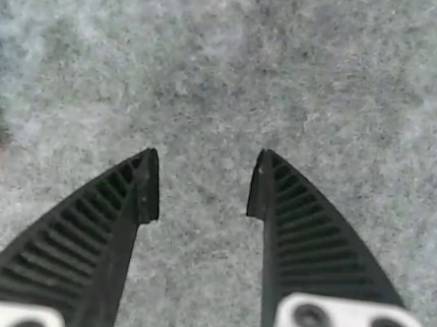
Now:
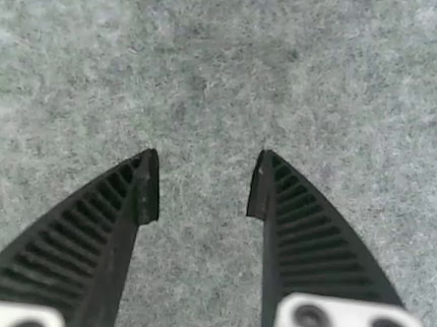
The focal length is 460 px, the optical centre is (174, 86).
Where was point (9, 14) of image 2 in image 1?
[99, 9]
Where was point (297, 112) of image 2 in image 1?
[404, 159]
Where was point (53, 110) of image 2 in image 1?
[133, 123]
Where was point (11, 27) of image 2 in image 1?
[99, 24]
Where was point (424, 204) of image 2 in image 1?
out of view
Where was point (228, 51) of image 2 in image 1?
[338, 81]
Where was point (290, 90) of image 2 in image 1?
[400, 135]
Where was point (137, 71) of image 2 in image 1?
[232, 91]
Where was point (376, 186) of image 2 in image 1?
out of view
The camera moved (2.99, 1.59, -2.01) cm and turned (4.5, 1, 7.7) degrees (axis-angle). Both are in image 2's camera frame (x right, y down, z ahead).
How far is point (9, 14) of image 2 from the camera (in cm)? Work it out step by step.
Same point in image 1: (99, 9)
Lens distortion: small
With the camera's turn undone = (99, 9) rotated by (-4.5, -1, -7.7) degrees = (84, 57)
Parallax in x = 84 - 9 = 75 px
Pixels from centre = 84 - 174 = -90 px
Depth = (focal length * move right - pixels from centre * move ahead) / parallax = (460 * 2.99 - (-90) * (-2.01)) / 75 = (1375.4 - 180.9) / 75 = 1194.5 / 75 = 15.9 cm
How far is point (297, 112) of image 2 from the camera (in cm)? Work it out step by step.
Same point in image 1: (404, 159)
Lens distortion: small
With the camera's turn undone = (404, 159) rotated by (-4.5, -1, -7.7) degrees = (407, 164)
Parallax in x = 407 - 297 = 110 px
Pixels from centre = 407 - 174 = 233 px
Depth = (focal length * move right - pixels from centre * move ahead) / parallax = (460 * 2.99 - 233 * (-2.01)) / 110 = (1375.4 - (-468.33)) / 110 = 1843.73 / 110 = 16.8 cm
